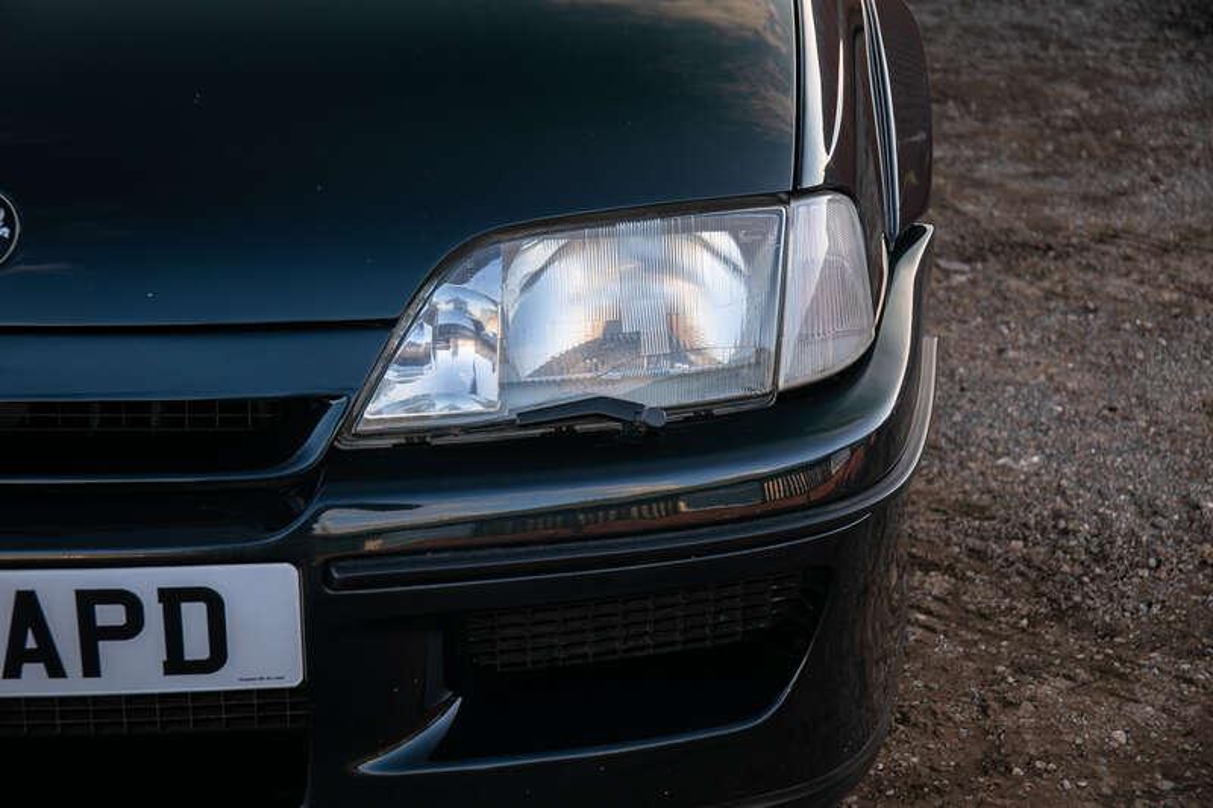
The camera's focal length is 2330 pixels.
the depth at the headlight glass lens at (631, 316), in cm? Digits only.
219

I'd like the distance from the camera to the headlight wiper blade at (595, 413). Give it in cm. Digits only.
214

What's the distance from my viewpoint to the front grille at (633, 625), in cm? Digits only.
218

distance the headlight wiper blade at (595, 413) and the front grille at (633, 625)
Give it in cm. Digits only.
21

How far apart are the headlight glass lens at (631, 316) and point (692, 123) in real space, point to point, in cm? Digits only.
20

Find the distance between point (352, 191) and the camera. Give it in cm. Digits only.
215

